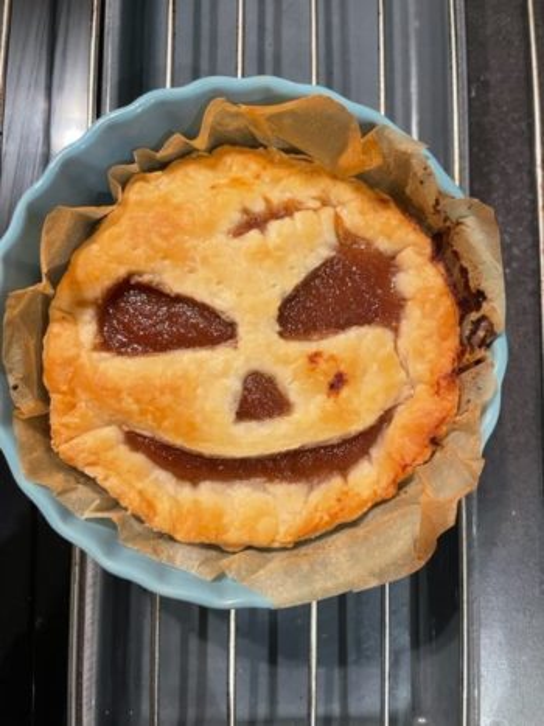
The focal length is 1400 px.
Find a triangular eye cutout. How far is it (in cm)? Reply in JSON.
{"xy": [157, 322], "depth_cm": 77.8}
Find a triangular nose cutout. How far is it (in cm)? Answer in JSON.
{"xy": [261, 398], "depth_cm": 77.0}
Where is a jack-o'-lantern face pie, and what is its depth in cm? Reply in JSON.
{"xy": [252, 349], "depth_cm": 76.5}
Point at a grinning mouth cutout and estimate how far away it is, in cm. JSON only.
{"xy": [261, 465], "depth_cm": 77.8}
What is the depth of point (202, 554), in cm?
78.2
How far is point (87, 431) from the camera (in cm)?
77.5
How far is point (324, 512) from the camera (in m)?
0.774
